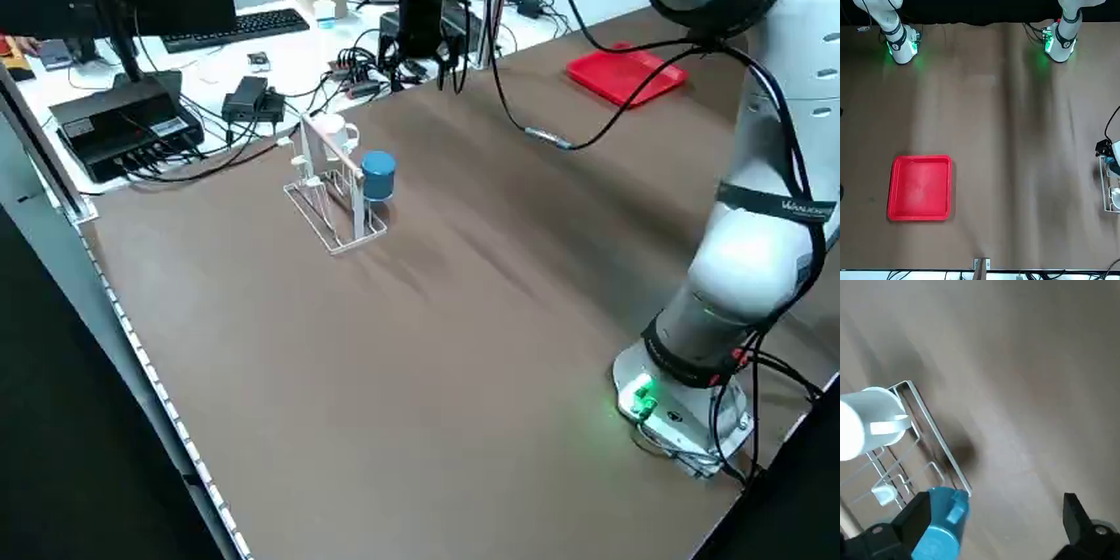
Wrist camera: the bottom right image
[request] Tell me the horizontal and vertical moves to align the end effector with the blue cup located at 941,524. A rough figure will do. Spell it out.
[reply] left sixty-eight millimetres, down seventy-two millimetres
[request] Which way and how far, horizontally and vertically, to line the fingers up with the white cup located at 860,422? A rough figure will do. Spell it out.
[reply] left one hundred thirty-nine millimetres, up forty-three millimetres
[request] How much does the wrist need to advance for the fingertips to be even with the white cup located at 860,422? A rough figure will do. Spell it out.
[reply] sixty-seven millimetres
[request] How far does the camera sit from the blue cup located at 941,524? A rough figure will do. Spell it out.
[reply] two hundred forty-eight millimetres
